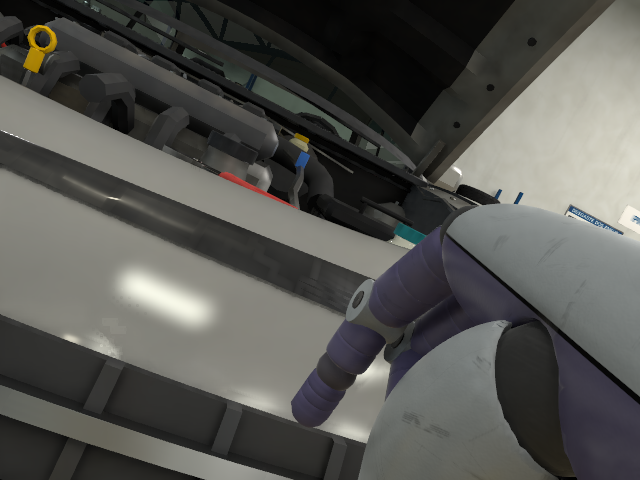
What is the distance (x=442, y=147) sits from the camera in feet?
5.091

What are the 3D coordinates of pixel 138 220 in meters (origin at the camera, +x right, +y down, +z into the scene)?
(-0.143, -0.015, 0.381)

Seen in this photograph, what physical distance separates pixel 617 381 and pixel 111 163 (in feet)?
1.377

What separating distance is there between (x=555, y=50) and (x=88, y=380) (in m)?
1.302

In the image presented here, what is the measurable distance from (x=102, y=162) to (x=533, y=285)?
1.306ft

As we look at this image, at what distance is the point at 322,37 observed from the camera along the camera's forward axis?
147.2 cm

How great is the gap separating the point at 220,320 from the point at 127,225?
104 mm

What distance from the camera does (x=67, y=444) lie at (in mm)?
312

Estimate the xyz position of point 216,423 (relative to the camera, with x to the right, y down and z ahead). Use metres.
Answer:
(-0.074, 0.131, 0.347)

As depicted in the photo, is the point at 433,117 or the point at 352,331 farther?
the point at 433,117

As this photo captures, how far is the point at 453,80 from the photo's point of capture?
138.7 cm

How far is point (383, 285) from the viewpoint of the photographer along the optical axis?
0.521 ft

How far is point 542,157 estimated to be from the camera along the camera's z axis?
21.666ft

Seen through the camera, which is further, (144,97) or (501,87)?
(501,87)

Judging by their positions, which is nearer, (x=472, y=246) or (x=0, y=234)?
(x=472, y=246)

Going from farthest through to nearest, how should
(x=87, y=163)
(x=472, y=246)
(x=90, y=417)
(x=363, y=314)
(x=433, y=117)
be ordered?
(x=433, y=117) → (x=87, y=163) → (x=90, y=417) → (x=363, y=314) → (x=472, y=246)

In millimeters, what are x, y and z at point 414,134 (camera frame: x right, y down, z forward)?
(309, -345, 1586)

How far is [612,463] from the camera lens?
58mm

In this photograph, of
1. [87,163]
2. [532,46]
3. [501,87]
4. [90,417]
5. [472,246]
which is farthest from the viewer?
[501,87]

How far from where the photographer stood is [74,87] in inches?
29.71

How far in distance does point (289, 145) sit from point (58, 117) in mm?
832

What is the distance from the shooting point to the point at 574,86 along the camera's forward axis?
21.256 feet
